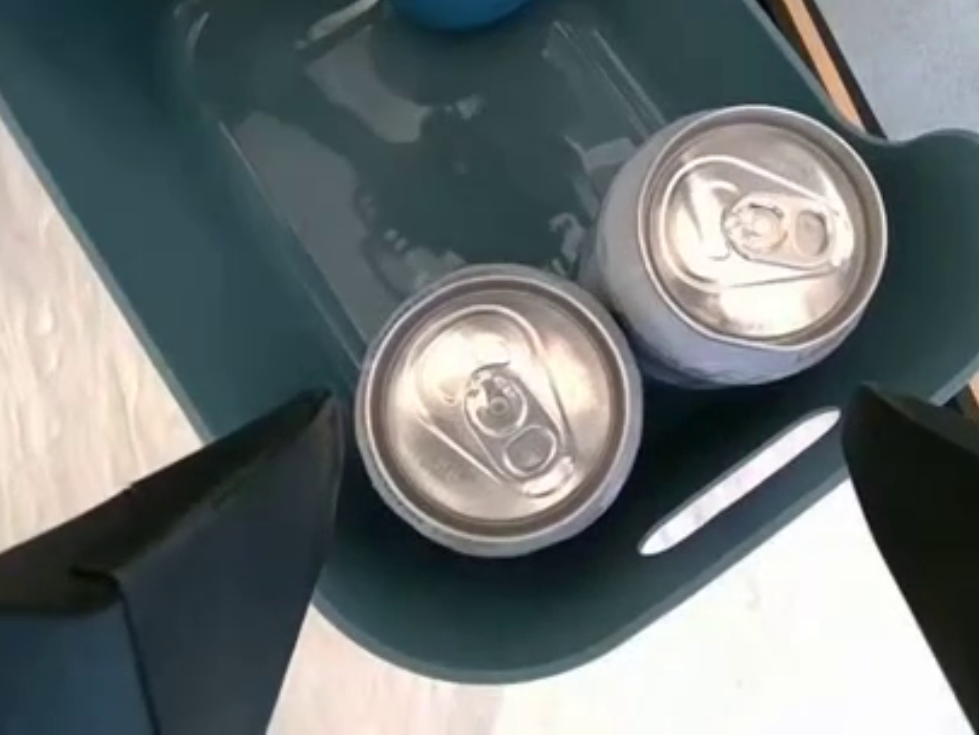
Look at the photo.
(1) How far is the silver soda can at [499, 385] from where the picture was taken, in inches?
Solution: 6.7 inches.
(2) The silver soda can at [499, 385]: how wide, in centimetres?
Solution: 6.1 centimetres.
